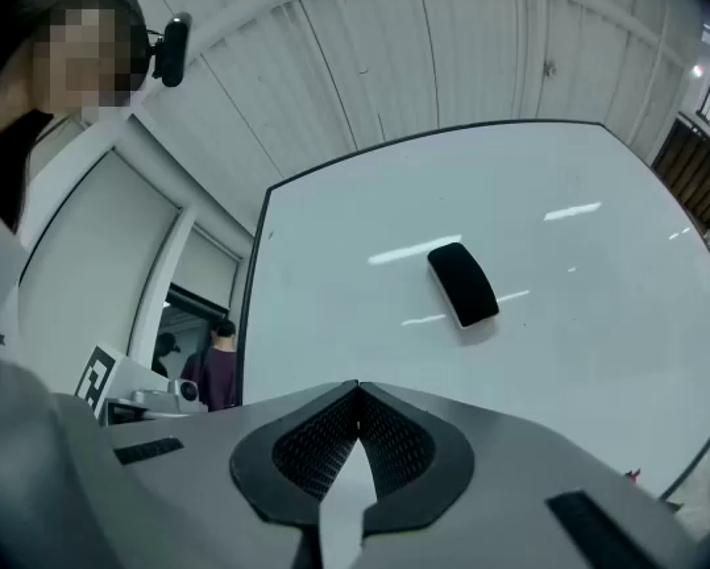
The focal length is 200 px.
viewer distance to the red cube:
not in frame
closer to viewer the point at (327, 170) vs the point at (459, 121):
the point at (327, 170)
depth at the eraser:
0.23 metres
